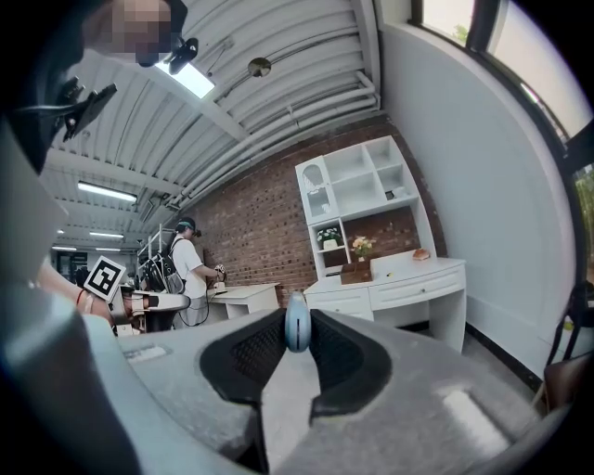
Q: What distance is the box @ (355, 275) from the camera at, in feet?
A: 2.6
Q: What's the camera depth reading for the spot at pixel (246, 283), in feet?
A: 6.2
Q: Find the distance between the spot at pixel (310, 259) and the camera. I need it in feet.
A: 5.2
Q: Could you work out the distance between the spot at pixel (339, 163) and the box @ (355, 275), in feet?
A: 3.8
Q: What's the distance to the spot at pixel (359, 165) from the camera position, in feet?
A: 4.4
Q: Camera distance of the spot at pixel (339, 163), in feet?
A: 4.5
